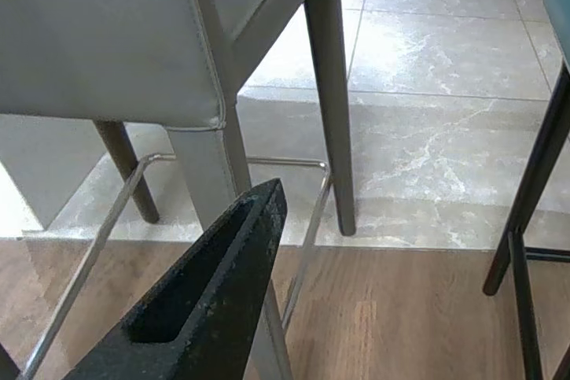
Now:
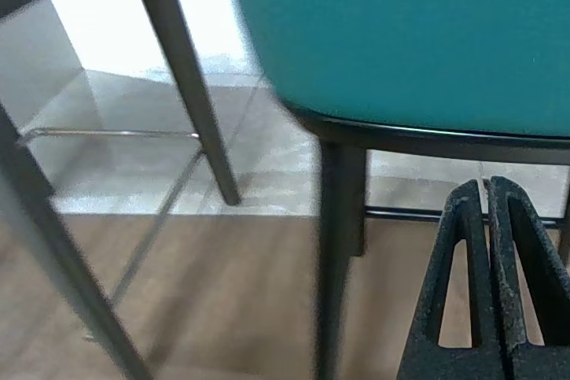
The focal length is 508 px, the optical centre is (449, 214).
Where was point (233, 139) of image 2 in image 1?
hidden
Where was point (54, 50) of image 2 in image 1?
hidden
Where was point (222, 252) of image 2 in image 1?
[348, 288]
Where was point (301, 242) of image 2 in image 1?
[427, 278]
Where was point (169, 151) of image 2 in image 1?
[269, 174]
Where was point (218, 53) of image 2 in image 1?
[297, 67]
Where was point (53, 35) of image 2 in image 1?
hidden
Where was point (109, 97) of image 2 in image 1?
hidden
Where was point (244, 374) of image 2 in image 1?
out of view
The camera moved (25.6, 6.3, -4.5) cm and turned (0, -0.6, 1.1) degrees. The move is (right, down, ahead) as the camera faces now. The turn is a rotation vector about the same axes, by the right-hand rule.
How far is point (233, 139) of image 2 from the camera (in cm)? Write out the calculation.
Same point in image 1: hidden, so can't triangulate
Depth by eye: about 118.9 cm
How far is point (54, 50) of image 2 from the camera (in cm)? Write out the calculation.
Same point in image 1: hidden, so can't triangulate
Depth by eye: about 126.8 cm
